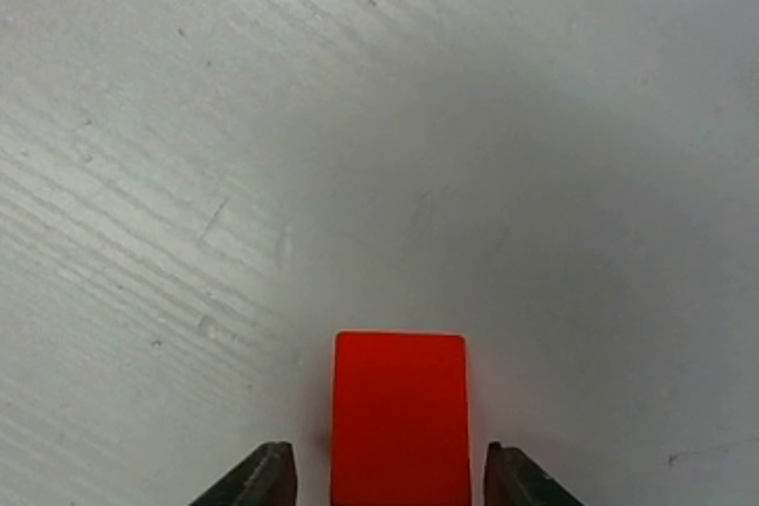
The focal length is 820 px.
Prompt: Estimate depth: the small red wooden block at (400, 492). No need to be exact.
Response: 14cm.

